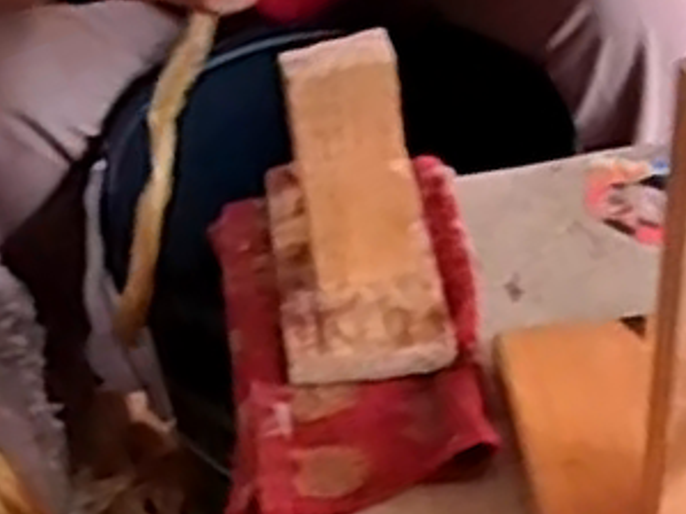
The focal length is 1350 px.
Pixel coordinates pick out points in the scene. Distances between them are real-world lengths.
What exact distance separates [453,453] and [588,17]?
0.425 m

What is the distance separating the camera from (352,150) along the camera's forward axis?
1.845ft

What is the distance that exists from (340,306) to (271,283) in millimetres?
47

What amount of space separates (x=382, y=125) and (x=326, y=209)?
0.148 ft

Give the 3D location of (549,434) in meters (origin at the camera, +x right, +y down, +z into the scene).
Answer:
(0.082, 0.070, 0.532)

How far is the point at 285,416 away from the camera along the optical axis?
57.4cm

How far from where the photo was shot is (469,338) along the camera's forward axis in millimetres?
603

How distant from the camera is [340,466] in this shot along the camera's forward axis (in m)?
0.547

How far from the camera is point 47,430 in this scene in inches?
32.38

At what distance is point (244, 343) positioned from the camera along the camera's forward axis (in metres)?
0.623

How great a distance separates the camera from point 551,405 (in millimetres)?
545

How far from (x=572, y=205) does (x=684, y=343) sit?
0.870 feet

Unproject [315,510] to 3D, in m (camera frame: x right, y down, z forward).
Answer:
(-0.011, 0.101, 0.536)

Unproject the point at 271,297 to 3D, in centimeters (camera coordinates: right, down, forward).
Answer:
(-3.3, 1.9, 63.1)

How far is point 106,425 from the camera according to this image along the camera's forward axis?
43.30 inches

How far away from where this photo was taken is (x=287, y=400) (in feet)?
1.906

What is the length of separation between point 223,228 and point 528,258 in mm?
154

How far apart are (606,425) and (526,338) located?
0.056 metres
